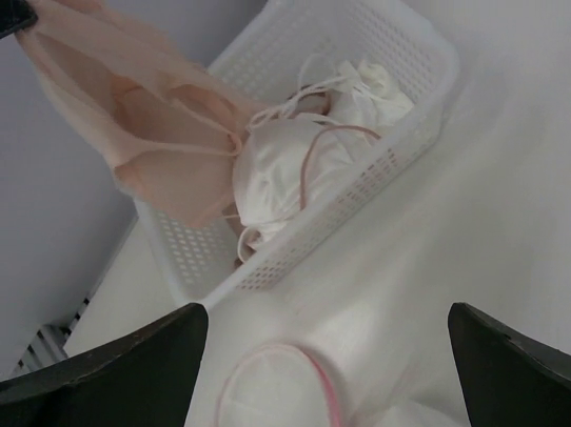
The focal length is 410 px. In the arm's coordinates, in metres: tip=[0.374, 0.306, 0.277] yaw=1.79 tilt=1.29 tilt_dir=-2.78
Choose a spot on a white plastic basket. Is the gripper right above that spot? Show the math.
White plastic basket: pixel (385, 32)
Spot straight below the gripper: (464, 376)
Offset right in the picture ~ -0.022 m
Offset up in the picture ~ 0.328 m
Picture right, in the arm's axes = (cos(yaw), sin(yaw)) = (cos(1.79), sin(1.79)) = (-0.217, 0.976)
Picture up, in the arm's axes = (-sin(yaw), cos(yaw)) = (-0.976, -0.217)
Move = offset right * picture right + offset up * picture up = -0.022 * (-0.217, 0.976) + 0.328 * (-0.976, -0.217) = (-0.315, -0.093) m
Goal = tip + move = (0.374, 0.306) + (-0.315, -0.093) = (0.059, 0.213) m
Length of the move = sqrt((-0.315)**2 + (-0.093)**2) = 0.328 m
Lined up (within 0.02 m)? 0.328 >= 0.02, so no
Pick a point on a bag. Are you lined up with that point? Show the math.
Bag: pixel (164, 121)
Spot straight below the gripper: (464, 376)
Offset right in the picture ~ -0.201 m
Offset up in the picture ~ 0.212 m
Picture right, in the arm's axes = (cos(yaw), sin(yaw)) = (cos(1.79), sin(1.79)) = (-0.217, 0.976)
Picture up, in the arm's axes = (-sin(yaw), cos(yaw)) = (-0.976, -0.217)
Move = offset right * picture right + offset up * picture up = -0.201 * (-0.217, 0.976) + 0.212 * (-0.976, -0.217) = (-0.163, -0.242) m
Goal = tip + move = (0.374, 0.306) + (-0.163, -0.242) = (0.211, 0.064) m
Length of the move = sqrt((-0.163)**2 + (-0.242)**2) = 0.292 m
Lined up (within 0.02 m)? 0.292 >= 0.02, so no
